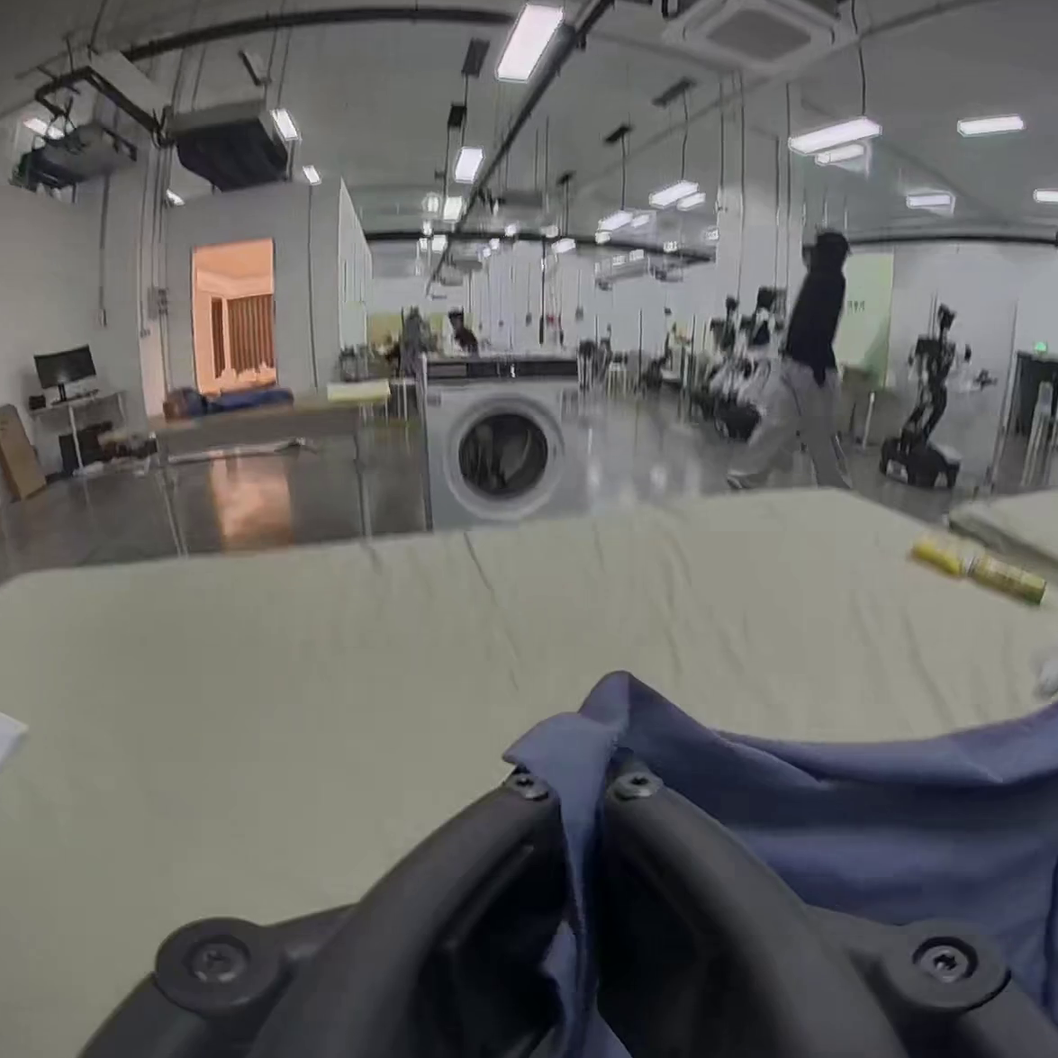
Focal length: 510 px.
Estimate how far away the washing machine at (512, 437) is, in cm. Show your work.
Real span ~ 56.6 cm
Endpoints: (424, 443), (573, 434)
Span in the image = sqrt((573 - 424)**2 + (443 - 434)**2) = 149 px
Depth = focal length * real span / span in the image = 510 * 56.6 / 149 = 193.7 cm
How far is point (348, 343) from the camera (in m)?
5.99
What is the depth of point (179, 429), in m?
1.27
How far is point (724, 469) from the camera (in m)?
4.06
